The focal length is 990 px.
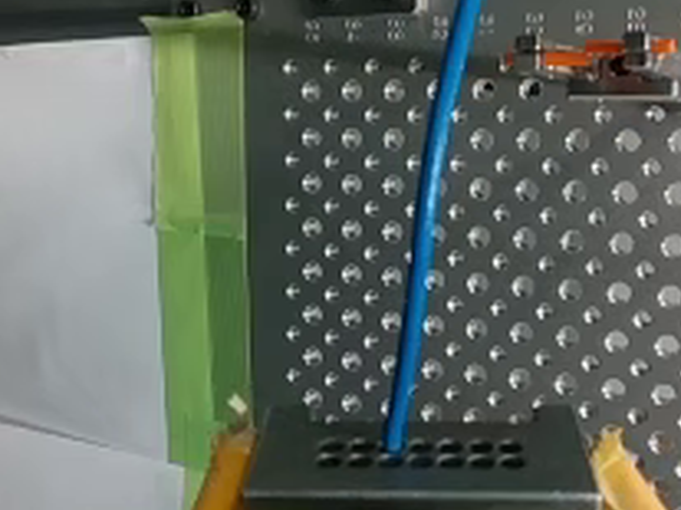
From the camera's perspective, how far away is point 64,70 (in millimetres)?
506

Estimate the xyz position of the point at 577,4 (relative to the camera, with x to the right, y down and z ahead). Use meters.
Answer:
(0.092, -0.097, 0.390)

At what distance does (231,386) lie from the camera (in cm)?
48.1

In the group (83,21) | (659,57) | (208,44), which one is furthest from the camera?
(83,21)

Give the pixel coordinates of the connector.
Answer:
(419, 455)

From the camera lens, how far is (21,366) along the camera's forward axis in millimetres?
545

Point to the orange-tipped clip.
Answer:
(593, 64)

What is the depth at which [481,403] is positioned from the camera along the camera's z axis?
16.70 inches

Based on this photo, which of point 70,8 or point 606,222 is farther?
point 70,8

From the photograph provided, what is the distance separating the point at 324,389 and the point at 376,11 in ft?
0.556

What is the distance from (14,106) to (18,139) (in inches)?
0.65

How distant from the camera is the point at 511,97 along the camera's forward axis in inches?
15.93

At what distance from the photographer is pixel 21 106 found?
521 millimetres

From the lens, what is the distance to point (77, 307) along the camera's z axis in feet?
1.707

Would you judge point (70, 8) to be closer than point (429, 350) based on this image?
No

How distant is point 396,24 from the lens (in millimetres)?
423

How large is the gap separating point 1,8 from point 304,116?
18.6 centimetres

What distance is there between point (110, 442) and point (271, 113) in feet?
0.642

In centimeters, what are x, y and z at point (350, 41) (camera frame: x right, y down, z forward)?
(0.5, -9.1, 43.4)
